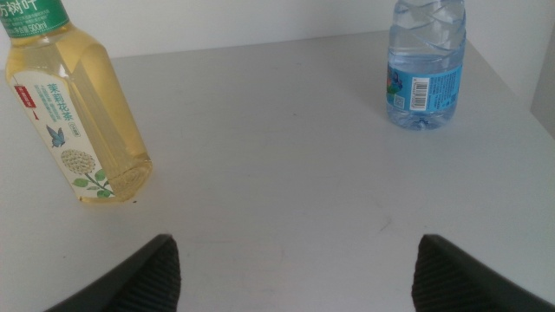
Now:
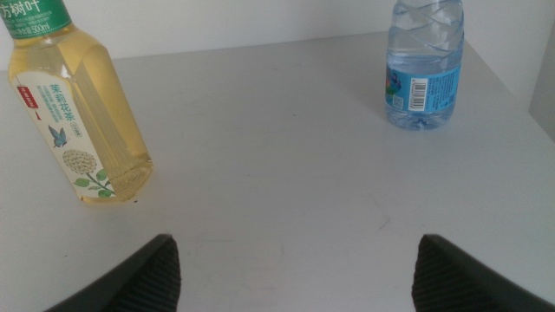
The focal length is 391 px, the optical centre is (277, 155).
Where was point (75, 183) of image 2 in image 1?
[73, 183]
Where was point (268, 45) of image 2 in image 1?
[268, 44]
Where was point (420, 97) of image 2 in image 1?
[421, 96]
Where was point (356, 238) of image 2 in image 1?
[357, 239]
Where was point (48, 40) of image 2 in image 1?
[46, 39]
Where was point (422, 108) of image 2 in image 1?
[424, 108]
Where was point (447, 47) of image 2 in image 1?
[448, 46]
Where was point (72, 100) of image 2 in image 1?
[70, 100]
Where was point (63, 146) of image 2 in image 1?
[62, 146]
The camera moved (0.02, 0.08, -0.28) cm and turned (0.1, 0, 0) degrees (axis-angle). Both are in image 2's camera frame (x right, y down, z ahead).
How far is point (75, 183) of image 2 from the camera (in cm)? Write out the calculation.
Match in image 1: (73, 183)
Lens distortion: small
With the camera's turn undone = (73, 183) rotated by (-0.1, 0, 0) degrees = (73, 184)
Parallax in x = 73 - 75 = -2 px, too small to triangulate
Depth by eye: about 33.2 cm
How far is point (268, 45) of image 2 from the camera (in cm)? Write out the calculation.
Match in image 1: (268, 44)
Lens distortion: small
With the camera's turn undone = (268, 44) rotated by (-0.1, 0, 0) degrees = (268, 45)
Parallax in x = 268 - 268 = 0 px, too small to triangulate
Depth by eye: about 60.3 cm
